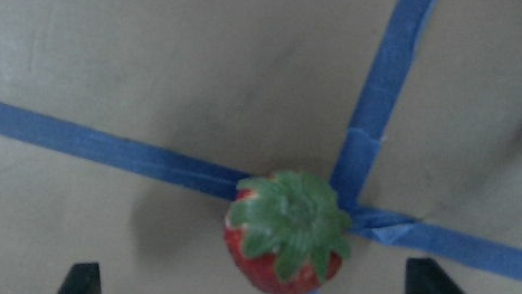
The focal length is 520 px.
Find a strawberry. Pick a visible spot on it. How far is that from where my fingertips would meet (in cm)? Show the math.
Where the fingertips would meet: at (250, 274), depth ≈ 16.0 cm
Strawberry: at (284, 223), depth ≈ 12.6 cm
Ahead = object depth − fingertip depth = 12.6 − 16.0 = -3.4 cm
Right of the fingertips ≈ 0.6 cm
Down from the fingertips ≈ -2.5 cm
Total distance = √(ahead² + right² + down²) = √((-3.4)² + 0.6² + (-2.5)²) = 4.3 cm
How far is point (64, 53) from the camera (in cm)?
14.0
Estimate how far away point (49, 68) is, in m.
0.142
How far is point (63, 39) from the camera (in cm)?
13.9
